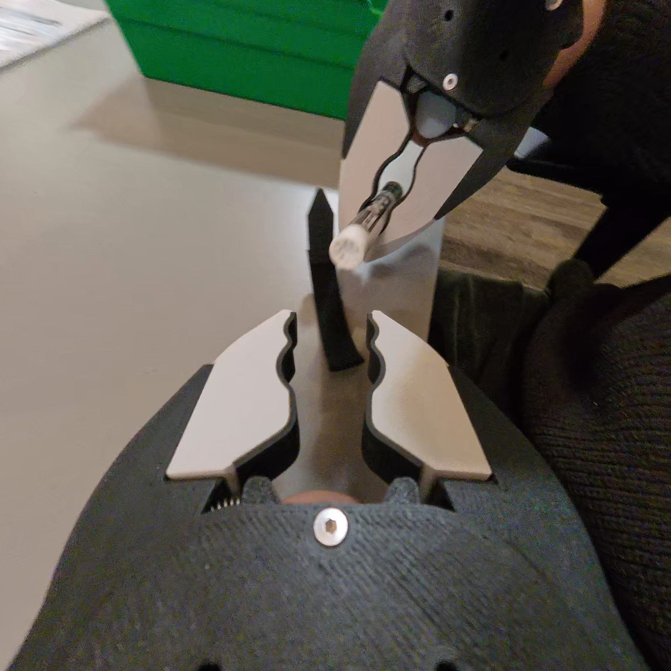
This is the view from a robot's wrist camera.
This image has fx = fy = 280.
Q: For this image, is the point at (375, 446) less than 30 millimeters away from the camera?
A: no
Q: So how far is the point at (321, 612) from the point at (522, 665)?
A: 27 millimeters
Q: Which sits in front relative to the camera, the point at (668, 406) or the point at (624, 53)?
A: the point at (668, 406)
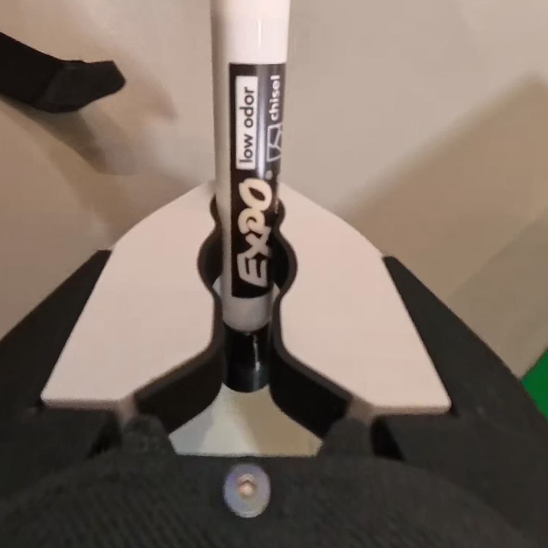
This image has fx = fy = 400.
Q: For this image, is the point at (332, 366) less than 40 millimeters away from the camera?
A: no
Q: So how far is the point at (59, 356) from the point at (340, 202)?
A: 154 millimeters
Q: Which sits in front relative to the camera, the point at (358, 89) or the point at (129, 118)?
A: the point at (129, 118)
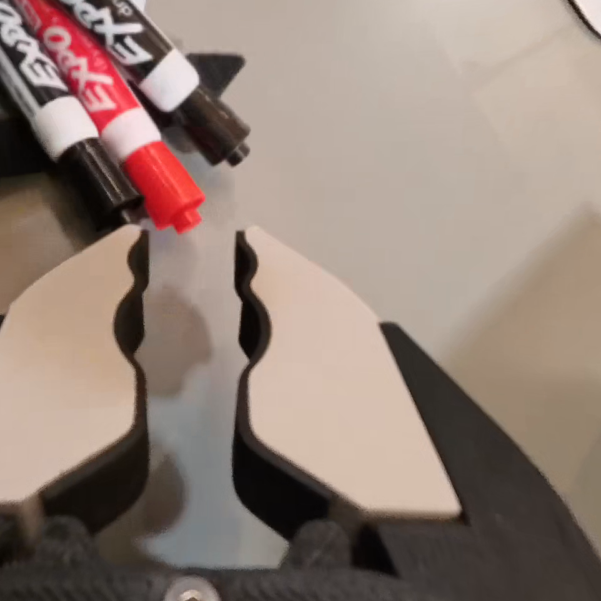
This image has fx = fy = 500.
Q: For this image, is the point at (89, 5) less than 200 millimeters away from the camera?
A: yes
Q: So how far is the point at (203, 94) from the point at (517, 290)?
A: 170 millimeters
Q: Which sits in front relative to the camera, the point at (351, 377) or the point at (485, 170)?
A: the point at (351, 377)
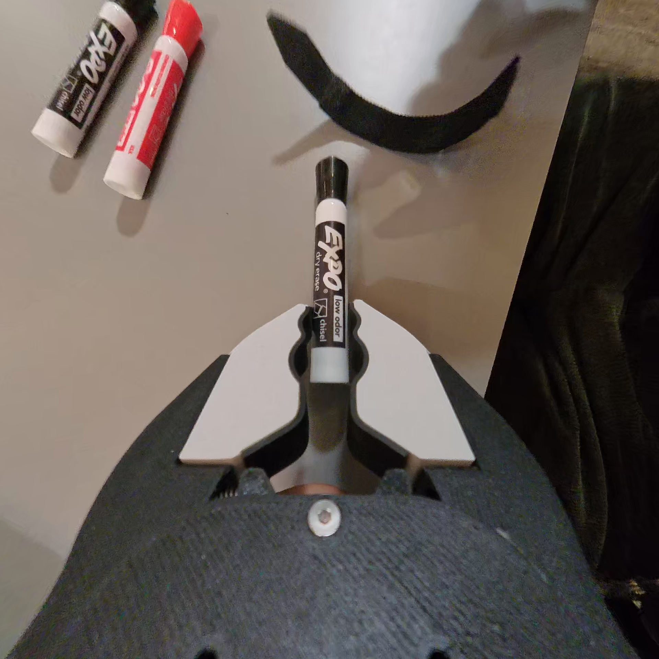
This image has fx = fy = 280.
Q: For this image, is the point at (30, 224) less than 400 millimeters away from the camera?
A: yes
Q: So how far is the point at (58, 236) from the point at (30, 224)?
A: 22 millimeters
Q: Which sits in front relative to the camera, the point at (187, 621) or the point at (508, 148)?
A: the point at (187, 621)
